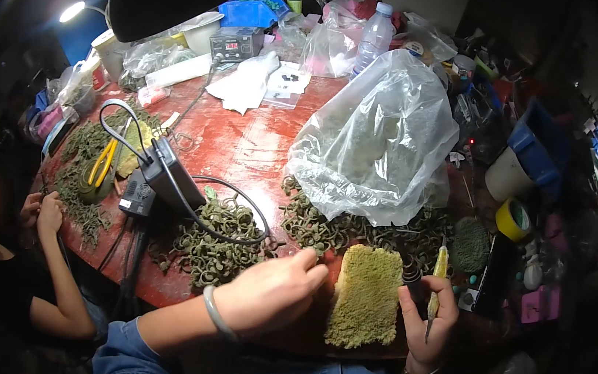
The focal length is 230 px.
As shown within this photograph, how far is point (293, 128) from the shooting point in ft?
1.401

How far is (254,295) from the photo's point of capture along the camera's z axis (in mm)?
197

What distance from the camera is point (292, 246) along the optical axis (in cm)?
32.5

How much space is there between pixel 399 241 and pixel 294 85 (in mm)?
391

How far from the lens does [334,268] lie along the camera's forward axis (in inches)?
12.31

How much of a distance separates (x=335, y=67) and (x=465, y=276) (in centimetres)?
53.7

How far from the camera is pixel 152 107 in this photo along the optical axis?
446 mm

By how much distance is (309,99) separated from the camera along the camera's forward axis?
469mm

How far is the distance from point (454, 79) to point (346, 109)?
1.506ft

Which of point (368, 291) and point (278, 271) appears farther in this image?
point (368, 291)

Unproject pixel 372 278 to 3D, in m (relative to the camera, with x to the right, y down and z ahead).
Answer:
(0.095, 0.119, 0.266)

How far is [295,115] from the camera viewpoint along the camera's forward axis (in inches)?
17.43

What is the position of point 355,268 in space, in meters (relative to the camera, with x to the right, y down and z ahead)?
(0.073, 0.106, 0.274)

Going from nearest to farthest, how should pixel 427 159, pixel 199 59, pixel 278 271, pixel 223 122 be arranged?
pixel 278 271
pixel 427 159
pixel 223 122
pixel 199 59

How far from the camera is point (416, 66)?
0.207 m

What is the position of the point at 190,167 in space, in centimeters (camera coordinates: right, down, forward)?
(-19.8, -3.5, 37.8)

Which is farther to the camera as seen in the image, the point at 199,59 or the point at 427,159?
the point at 199,59

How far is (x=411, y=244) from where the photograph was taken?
1.078 ft

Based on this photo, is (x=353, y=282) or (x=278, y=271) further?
(x=353, y=282)

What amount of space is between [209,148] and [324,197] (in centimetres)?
24.9

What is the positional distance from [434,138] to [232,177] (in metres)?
0.311

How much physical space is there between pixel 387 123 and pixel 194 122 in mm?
373

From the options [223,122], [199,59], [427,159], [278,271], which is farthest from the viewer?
[199,59]
